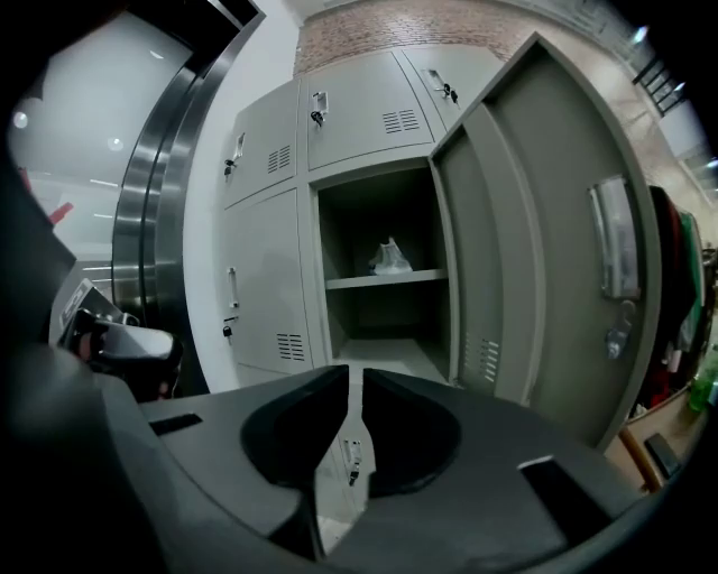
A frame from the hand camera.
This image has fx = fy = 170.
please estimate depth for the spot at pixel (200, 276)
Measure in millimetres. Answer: Maybe 379 millimetres.
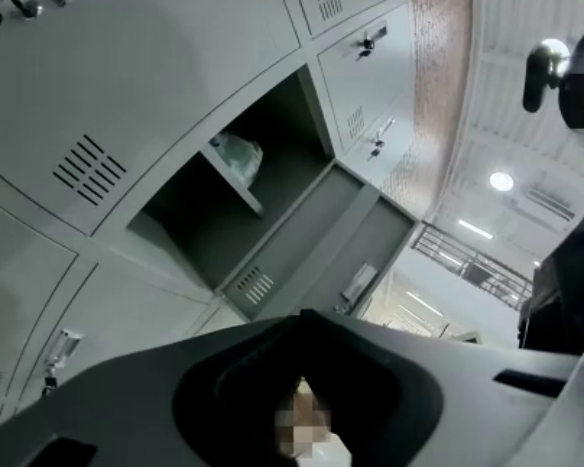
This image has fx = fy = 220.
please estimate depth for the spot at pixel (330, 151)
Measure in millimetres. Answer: Maybe 498 millimetres.
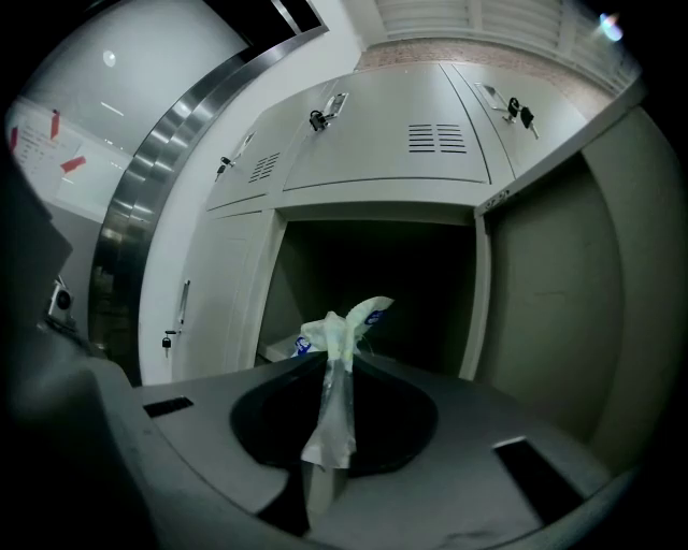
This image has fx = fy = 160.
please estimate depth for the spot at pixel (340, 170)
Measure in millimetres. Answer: Maybe 187 millimetres.
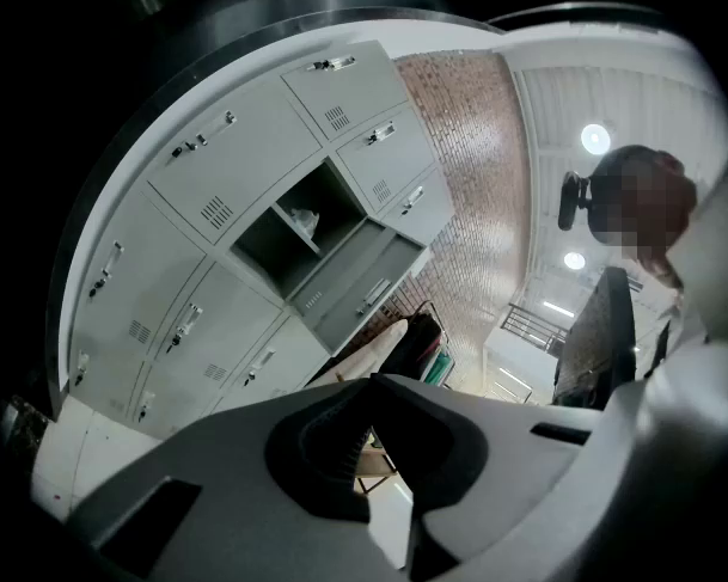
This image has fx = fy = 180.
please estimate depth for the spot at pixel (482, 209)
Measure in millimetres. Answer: Maybe 1742 millimetres.
